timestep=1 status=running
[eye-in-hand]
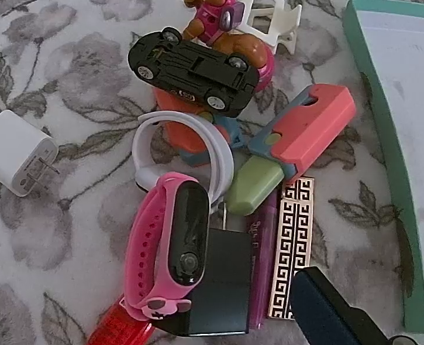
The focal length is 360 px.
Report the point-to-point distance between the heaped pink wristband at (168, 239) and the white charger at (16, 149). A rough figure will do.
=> 5 inches.
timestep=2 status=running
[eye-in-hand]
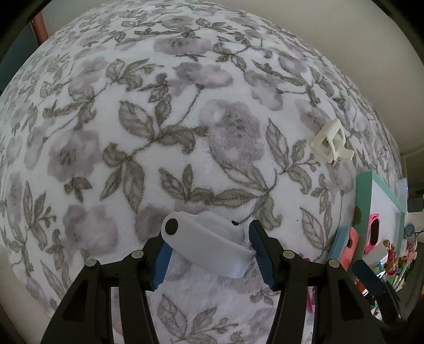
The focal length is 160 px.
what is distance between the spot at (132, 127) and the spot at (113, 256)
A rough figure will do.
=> 4 inches.
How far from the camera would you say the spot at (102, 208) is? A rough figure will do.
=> 4 inches.
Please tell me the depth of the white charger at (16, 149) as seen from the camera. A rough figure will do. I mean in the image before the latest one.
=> 8 inches.
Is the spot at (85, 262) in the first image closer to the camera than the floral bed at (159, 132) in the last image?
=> No.
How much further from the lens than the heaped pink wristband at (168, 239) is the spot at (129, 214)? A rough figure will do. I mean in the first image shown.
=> 3 inches.
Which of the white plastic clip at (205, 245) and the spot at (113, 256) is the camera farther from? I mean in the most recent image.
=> The spot at (113, 256).
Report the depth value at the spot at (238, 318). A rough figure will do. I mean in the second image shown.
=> 4 inches.
